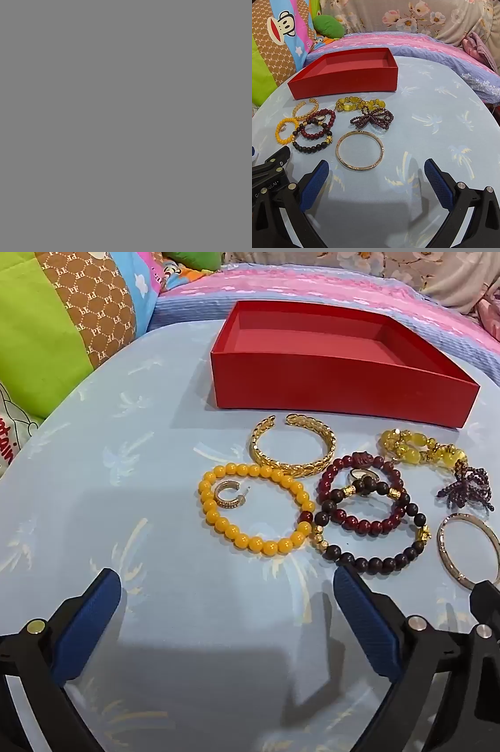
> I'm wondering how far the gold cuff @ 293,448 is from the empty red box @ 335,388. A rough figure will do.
Best guess: 6 centimeters.
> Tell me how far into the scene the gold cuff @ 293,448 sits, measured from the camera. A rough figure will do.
It's 18 centimeters away.
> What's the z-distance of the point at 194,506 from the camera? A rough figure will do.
It's about 15 centimeters away.
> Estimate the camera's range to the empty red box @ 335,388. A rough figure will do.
Estimated at 19 centimeters.
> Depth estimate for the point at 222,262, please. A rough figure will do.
Around 84 centimeters.
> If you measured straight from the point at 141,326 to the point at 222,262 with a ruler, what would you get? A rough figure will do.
Roughly 86 centimeters in a straight line.
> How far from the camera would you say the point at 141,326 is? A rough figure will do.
39 centimeters, roughly.
